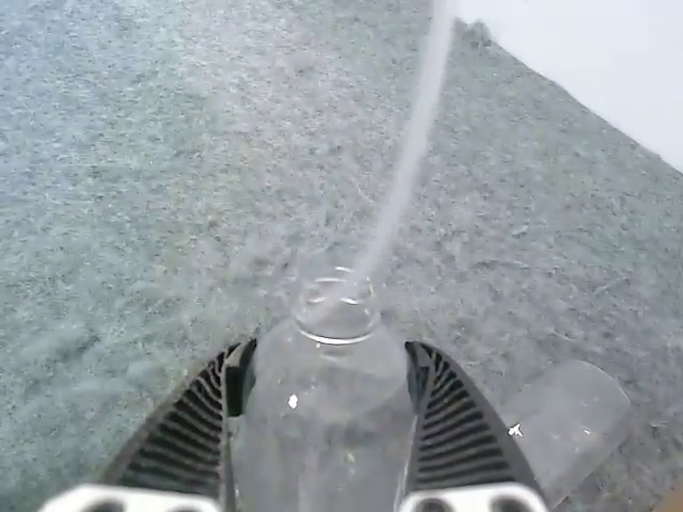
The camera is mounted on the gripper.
**Question:** Using depth, how far is pixel [302, 273] from pixel [561, 357]? Roughly is fine. Tell me briefly.
**Answer:** The distance from pixel [302, 273] to pixel [561, 357] is 14 cm.

**Question:** Depth check: is pixel [561, 357] in front of pixel [208, 77] from the camera's point of view? Yes or no?
**Answer:** Yes.

**Question:** Give me the depth of pixel [302, 273]. Roughly is fine. Tell me briefly.
**Answer:** From the lens, pixel [302, 273] is about 26 cm away.

